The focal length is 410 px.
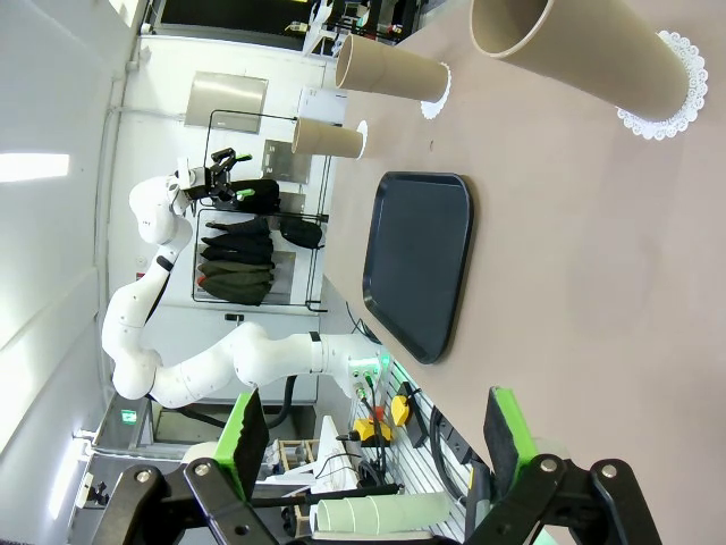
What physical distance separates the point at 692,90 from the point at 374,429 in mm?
968

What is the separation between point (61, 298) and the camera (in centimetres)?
272.2

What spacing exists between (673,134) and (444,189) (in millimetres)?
353

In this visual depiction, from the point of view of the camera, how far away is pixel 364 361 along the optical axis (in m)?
1.066

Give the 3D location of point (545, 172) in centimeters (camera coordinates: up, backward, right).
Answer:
(11.5, -37.4, 18.1)

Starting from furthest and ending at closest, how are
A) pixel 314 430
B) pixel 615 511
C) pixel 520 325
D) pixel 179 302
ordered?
pixel 314 430 > pixel 179 302 > pixel 520 325 > pixel 615 511

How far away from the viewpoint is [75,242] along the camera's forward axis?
298.0cm

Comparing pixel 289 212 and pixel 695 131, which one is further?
pixel 289 212

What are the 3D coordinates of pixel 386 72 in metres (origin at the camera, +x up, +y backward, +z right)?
(0.307, -0.533, 0.031)

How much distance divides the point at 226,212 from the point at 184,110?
3.921 ft

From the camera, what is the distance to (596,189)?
310 mm

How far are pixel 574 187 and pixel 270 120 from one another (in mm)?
4191

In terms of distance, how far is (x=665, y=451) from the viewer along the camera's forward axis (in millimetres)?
223

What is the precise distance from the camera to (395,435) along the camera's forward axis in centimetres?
98.8

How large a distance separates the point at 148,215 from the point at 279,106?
141.37 inches

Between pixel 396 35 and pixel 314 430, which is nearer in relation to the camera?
pixel 396 35

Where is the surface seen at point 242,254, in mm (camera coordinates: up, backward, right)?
(323, -4028, -1239)

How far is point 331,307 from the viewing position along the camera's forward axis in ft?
13.960

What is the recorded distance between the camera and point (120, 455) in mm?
3390

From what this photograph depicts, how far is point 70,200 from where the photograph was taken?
2.766 metres

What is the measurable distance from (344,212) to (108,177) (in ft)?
11.937

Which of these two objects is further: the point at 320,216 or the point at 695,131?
the point at 320,216

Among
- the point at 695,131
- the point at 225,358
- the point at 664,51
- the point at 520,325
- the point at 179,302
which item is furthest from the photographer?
the point at 179,302
